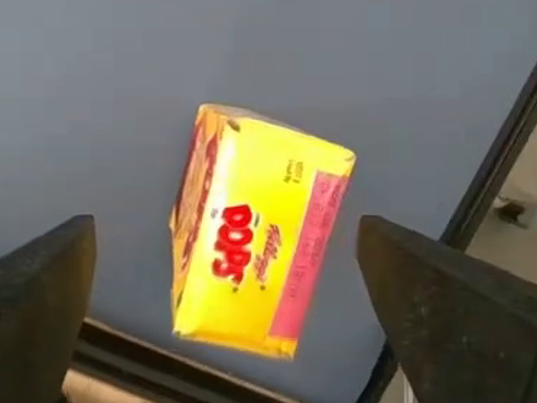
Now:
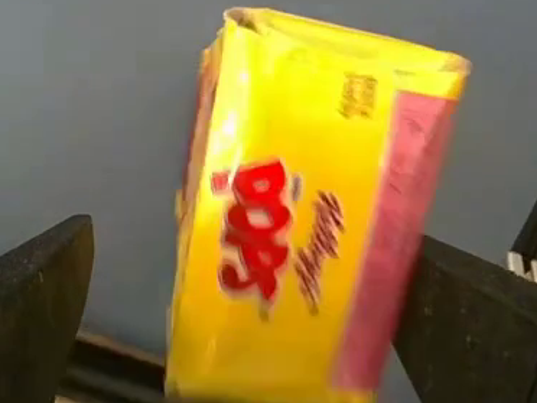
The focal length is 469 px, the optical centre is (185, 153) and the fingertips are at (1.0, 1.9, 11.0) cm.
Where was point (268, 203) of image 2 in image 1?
[241, 228]
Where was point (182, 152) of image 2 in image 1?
[178, 179]
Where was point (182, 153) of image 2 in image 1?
[178, 180]
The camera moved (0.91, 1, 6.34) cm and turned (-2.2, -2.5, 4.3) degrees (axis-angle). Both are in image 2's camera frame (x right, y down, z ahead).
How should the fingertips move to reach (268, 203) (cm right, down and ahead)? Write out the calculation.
In image 1: (241, 228)
Lens distortion: small
Corrected for the turn = (241, 228) rotated by (2.2, 2.5, -4.3) degrees = (266, 205)
Parallax in x = 266 - 268 = -2 px, too small to triangulate
Estimated depth ~ 7.5 cm
Right of the camera = (x - centre x) * depth / focal length = (268 - 185) * 7.5 / 469 = 1.3 cm
Down from the camera = (y - centre y) * depth / focal length = (203 - 153) * 7.5 / 469 = 0.8 cm
From the fingertips = (right, down, depth) - fingertips = (1.3, 0.8, 7.5) - (1.0, 1.9, 11.0) = (0.3, -1.1, -3.5) cm
If I closed now, would that point be between the fingertips? no
